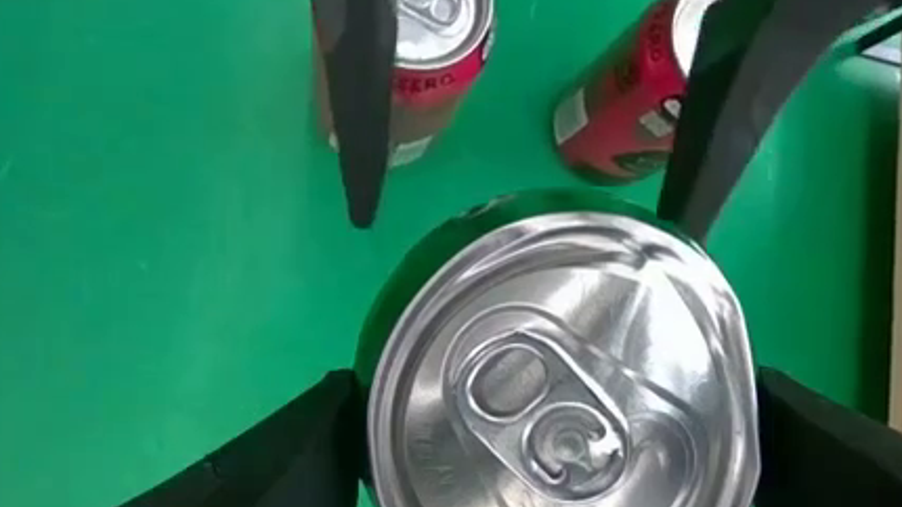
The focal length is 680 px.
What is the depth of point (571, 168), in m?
0.363
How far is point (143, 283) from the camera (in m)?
0.311
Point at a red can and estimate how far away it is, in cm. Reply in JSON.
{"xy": [615, 118], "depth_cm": 30.0}
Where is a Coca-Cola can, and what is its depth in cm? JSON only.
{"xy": [447, 5], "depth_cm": 23.2}
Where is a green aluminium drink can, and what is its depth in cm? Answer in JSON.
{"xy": [554, 359], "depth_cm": 8.7}
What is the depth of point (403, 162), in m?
0.331
